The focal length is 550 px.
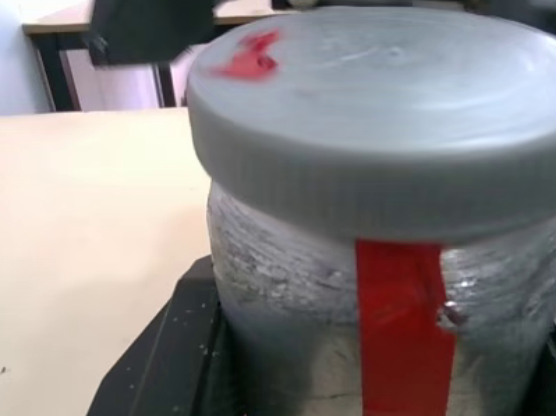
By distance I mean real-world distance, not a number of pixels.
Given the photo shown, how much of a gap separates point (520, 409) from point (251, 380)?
36 mm

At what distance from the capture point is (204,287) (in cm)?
7.7

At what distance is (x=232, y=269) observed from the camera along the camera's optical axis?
66mm

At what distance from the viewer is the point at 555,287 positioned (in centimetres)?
6.1

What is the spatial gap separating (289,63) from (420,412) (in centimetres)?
4.4

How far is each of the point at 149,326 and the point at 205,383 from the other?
13 millimetres

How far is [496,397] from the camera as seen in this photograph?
6.3cm

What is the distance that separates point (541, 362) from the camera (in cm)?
6.6

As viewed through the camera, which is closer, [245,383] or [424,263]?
[424,263]

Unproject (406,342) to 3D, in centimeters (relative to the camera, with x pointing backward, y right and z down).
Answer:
(-5.7, 1.4, 1.4)

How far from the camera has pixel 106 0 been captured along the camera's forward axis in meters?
0.111

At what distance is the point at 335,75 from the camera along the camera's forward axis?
0.065 meters

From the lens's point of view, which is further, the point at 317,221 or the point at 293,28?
the point at 293,28

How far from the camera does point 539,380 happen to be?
66mm

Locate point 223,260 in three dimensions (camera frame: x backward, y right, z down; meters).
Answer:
(-0.067, -0.006, 0.006)

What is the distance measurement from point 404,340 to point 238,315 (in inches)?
0.84

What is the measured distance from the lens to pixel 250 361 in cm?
7.0

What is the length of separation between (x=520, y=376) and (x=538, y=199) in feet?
0.079

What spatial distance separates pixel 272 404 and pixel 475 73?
0.049 m

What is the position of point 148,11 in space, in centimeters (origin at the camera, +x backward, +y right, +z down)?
(-11.6, -2.6, -4.0)
